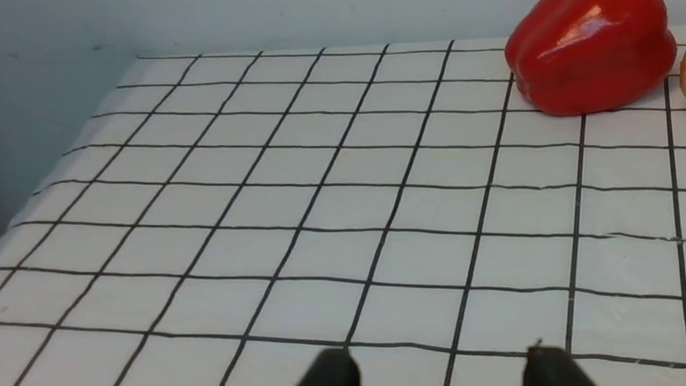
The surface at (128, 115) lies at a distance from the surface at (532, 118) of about 10 in.
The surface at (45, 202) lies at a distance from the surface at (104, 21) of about 8 in.
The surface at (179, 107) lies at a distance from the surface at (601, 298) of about 12 in.
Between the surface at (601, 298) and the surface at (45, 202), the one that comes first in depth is the surface at (601, 298).
